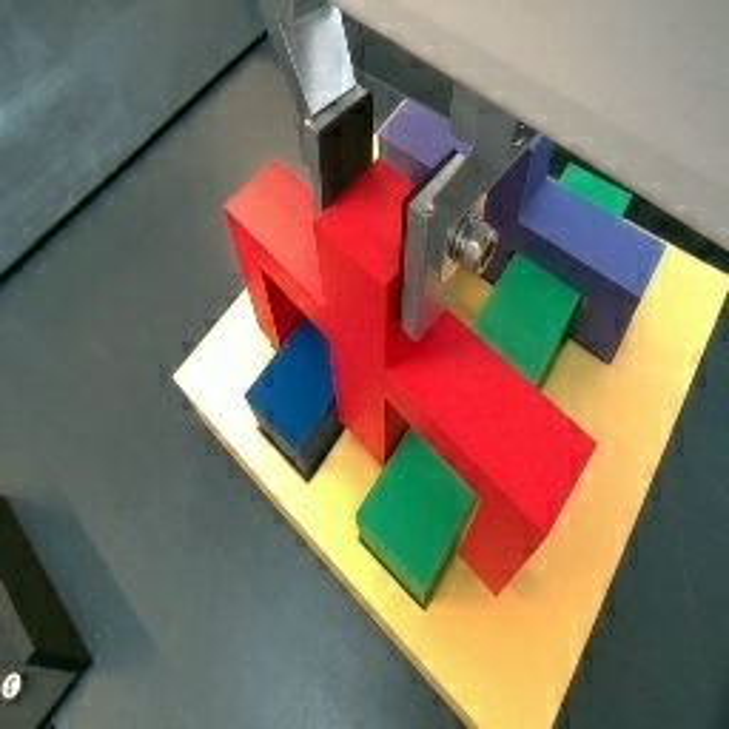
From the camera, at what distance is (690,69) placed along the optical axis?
0.05 m

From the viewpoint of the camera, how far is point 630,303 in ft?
0.67

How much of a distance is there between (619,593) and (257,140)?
1.277 feet

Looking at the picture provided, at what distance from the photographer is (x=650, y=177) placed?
0.06 meters

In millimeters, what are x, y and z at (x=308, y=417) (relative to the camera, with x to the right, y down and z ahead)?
(-22, 19, 210)

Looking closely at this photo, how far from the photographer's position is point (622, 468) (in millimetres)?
212

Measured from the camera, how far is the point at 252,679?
24.3 centimetres

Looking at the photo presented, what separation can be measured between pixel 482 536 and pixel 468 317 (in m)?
0.11

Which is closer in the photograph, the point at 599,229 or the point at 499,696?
the point at 499,696

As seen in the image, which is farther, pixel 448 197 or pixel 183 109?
pixel 183 109

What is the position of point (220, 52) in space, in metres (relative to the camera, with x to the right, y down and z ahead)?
(-0.141, -0.244, 0.460)

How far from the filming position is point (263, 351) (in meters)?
0.26

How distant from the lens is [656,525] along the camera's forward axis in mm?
252

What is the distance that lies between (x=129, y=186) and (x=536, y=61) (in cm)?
43.2

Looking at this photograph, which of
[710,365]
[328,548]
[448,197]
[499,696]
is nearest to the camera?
[448,197]

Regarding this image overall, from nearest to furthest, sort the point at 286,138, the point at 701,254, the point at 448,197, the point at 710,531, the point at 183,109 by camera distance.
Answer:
1. the point at 448,197
2. the point at 710,531
3. the point at 701,254
4. the point at 286,138
5. the point at 183,109

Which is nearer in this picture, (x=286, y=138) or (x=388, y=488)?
(x=388, y=488)

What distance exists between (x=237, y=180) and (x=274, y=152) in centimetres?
4.0

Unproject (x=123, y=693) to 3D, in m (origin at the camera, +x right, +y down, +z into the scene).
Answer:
(-0.131, 0.139, 0.247)

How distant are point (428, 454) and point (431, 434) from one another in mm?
35

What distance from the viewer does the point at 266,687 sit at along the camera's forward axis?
0.790ft

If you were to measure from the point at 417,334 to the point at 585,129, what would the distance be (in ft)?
0.27

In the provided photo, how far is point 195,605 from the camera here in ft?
0.86
